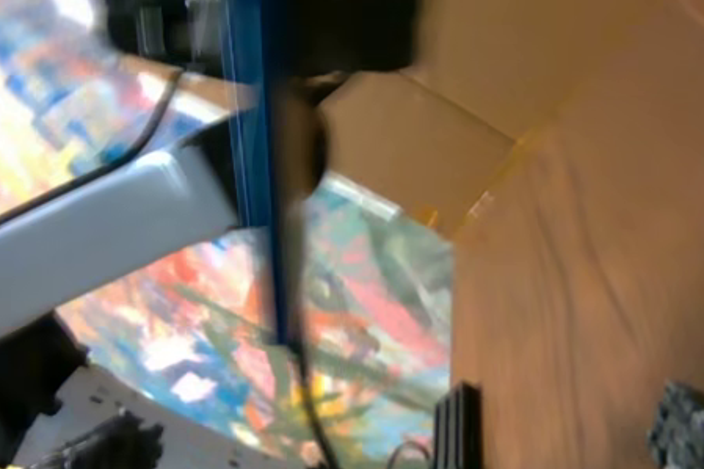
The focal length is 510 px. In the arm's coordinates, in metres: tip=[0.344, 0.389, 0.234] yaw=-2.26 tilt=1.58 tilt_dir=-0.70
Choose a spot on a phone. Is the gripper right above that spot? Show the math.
Phone: at (262, 179)
Spot straight below the gripper: below the picture
Error right in the picture ≈ 0.021 m
Error up in the picture ≈ 0.039 m
Picture right, in the arm's axes = (cos(yaw), sin(yaw)) = (cos(-2.26), sin(-2.26)) = (-0.636, -0.772)
Picture up, in the arm's axes = (-sin(yaw), cos(yaw)) = (0.772, -0.636)
Move = error right · picture right + error up · picture up = 0.021 · (-0.636, -0.772) + 0.039 · (0.772, -0.636) = (0.017, -0.041) m
New position = tip + move = (0.344, 0.389) + (0.017, -0.041) = (0.361, 0.348) m
Length of the move = √(0.017² + (-0.041)²) = 0.044 m
Lined up (within 0.02 m)? 0.044 ≥ 0.02, so no
